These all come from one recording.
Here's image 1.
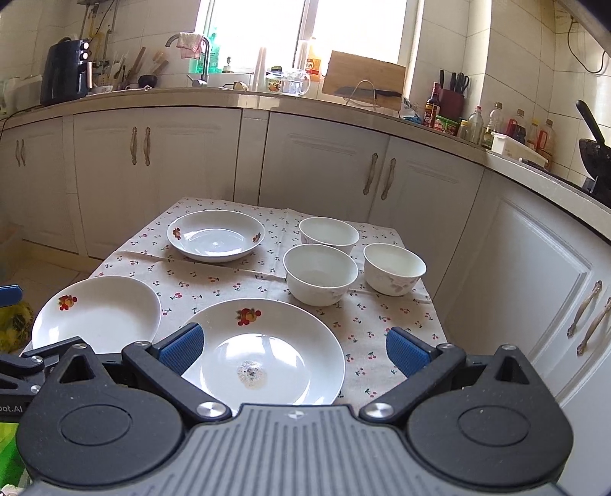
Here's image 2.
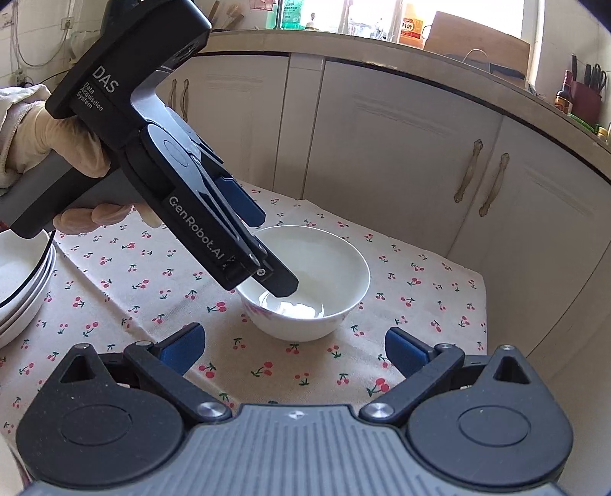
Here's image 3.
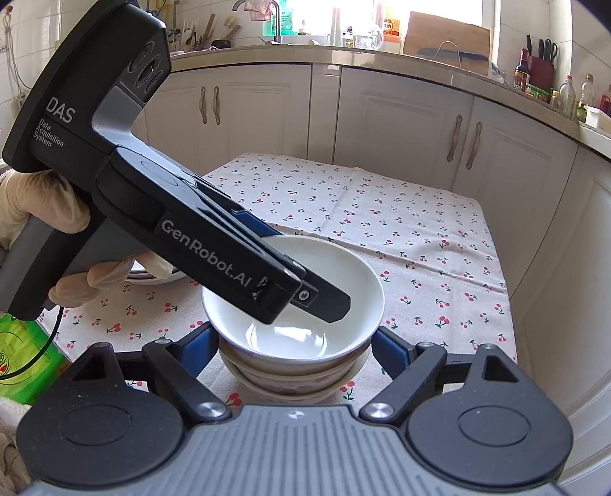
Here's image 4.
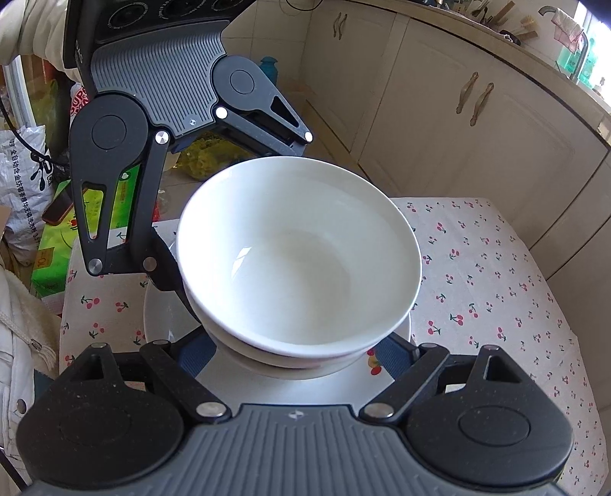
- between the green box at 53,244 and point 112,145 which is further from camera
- The green box at 53,244
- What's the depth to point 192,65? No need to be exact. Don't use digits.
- Twelve centimetres
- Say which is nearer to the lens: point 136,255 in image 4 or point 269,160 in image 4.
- Point 136,255 in image 4
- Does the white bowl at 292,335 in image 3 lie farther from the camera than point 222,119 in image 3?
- No
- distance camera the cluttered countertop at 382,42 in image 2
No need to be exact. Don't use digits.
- Thirty-nine centimetres
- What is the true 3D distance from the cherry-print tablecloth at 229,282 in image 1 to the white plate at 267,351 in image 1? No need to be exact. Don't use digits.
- Fifteen centimetres
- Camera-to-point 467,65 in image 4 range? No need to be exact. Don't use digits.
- Fifty-three centimetres
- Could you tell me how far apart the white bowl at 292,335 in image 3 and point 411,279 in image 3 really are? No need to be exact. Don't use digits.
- Twenty centimetres
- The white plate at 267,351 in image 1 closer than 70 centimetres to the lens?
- Yes
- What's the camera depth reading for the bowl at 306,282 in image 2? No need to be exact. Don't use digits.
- Twenty-seven centimetres
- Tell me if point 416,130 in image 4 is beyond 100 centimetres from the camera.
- No
